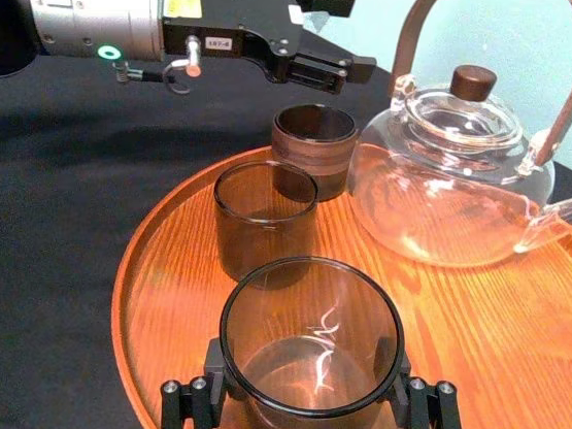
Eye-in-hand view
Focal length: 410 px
Q1. Please determine how far apart the point at column 272, row 408 and the point at column 223, row 289 are. Answer in millimeters.
A1. 132

Q2. How far do you reckon the point at column 399, row 171 is from the point at column 536, row 347, in millimeters?
A2. 139

Q3. At what distance from the camera does the point at column 531, row 77 appear, in millimeters?
A3. 450

Q4. Give the 3D distance separating the point at column 417, row 427 and the point at column 205, row 249. Answer in millimeters.
A4. 198

